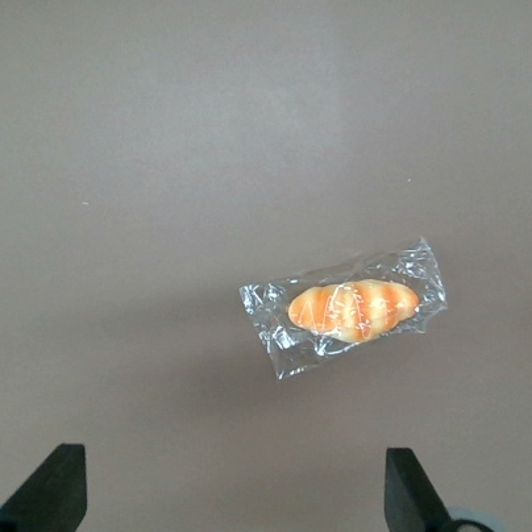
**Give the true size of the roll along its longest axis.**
About 13.6 centimetres

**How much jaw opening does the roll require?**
About 6.5 centimetres

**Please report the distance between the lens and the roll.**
About 52.3 centimetres

